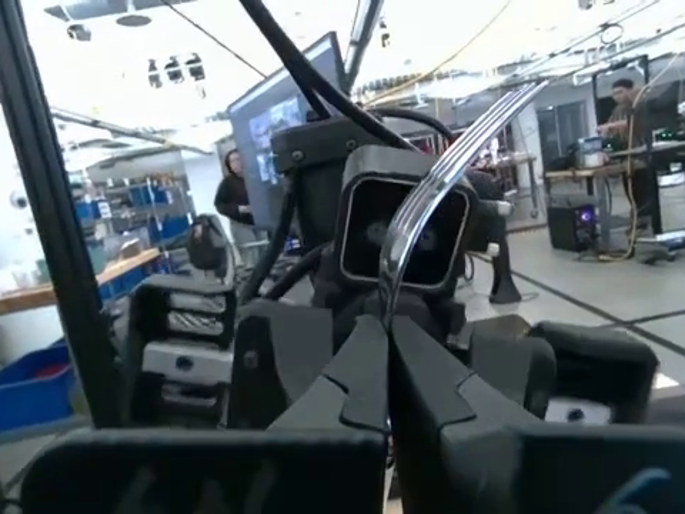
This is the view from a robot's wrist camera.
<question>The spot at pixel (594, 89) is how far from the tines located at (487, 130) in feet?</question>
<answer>About 20.0 ft.</answer>
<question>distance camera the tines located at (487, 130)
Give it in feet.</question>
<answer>About 0.4 ft.</answer>
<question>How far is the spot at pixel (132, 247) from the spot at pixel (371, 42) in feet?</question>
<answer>About 11.6 ft.</answer>
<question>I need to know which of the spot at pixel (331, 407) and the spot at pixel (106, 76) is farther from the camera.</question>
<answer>The spot at pixel (106, 76).</answer>
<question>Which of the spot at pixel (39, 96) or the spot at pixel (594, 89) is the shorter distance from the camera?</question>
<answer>The spot at pixel (39, 96).</answer>
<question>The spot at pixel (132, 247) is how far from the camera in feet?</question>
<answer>About 9.2 ft.</answer>
